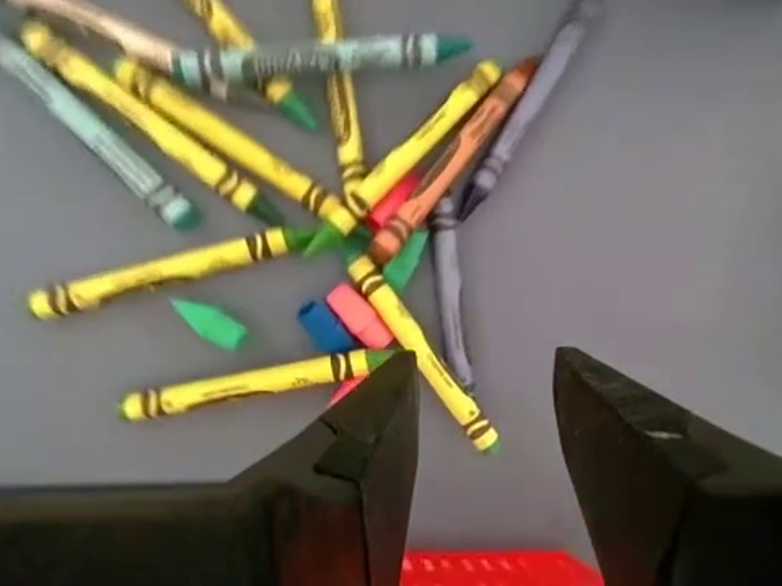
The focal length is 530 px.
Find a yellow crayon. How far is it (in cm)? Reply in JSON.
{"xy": [364, 271], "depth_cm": 17.3}
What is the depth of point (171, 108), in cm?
16.1
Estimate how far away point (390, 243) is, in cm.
16.6
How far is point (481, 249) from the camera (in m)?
0.191
